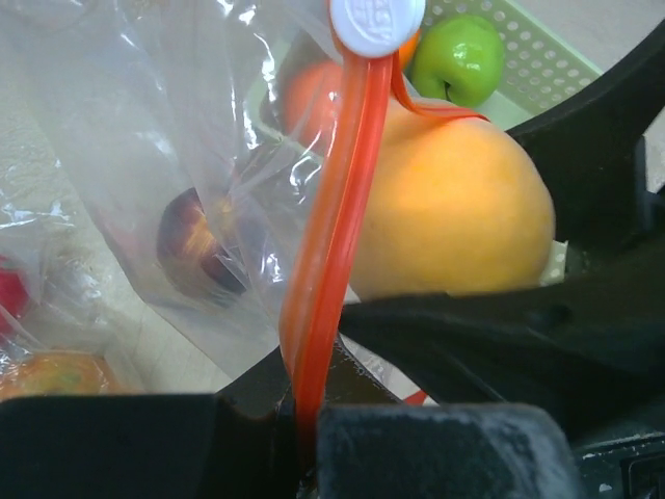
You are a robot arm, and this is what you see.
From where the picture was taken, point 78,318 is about 11.4 inches away.
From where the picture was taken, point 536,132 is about 6.1 inches away.
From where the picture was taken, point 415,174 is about 4.7 inches away.
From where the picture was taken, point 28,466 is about 1.2 inches away.
